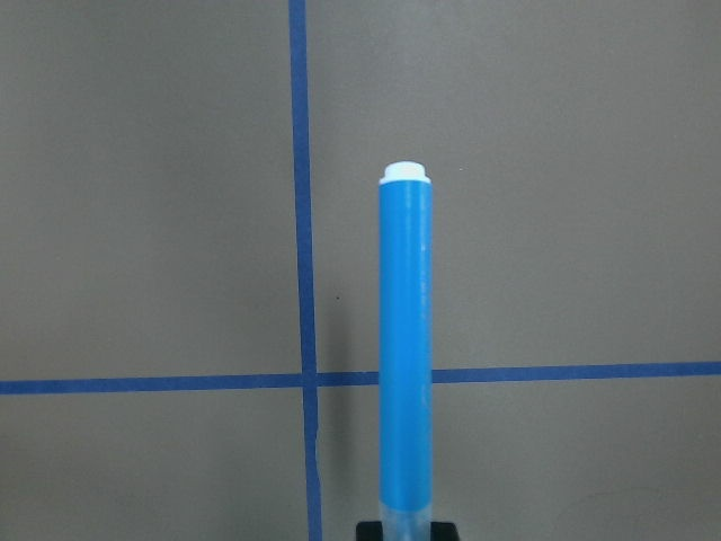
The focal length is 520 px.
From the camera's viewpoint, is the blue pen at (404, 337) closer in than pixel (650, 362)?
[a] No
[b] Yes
b
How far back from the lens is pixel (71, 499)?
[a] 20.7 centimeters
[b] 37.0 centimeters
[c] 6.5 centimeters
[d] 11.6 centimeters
b
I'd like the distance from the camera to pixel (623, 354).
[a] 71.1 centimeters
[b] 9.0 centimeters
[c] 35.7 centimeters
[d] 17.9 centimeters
c
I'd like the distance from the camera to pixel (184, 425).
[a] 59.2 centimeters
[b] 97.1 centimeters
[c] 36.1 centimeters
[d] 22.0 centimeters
c
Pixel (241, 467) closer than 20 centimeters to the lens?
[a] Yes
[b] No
b
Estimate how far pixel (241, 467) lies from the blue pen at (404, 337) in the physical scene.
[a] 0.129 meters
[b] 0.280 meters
b
